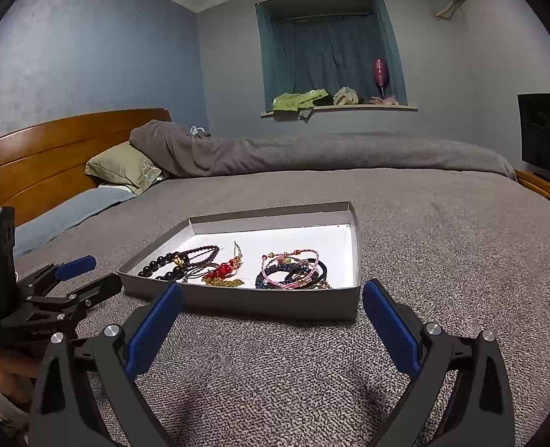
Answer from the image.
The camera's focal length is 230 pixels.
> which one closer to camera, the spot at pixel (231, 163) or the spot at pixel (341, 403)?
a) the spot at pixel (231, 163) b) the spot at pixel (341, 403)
b
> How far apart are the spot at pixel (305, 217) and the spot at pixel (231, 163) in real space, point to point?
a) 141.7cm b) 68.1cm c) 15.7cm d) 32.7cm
b
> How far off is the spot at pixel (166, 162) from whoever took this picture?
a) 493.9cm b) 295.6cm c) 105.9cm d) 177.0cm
c
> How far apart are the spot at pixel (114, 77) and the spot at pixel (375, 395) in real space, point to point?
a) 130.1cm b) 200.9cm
b
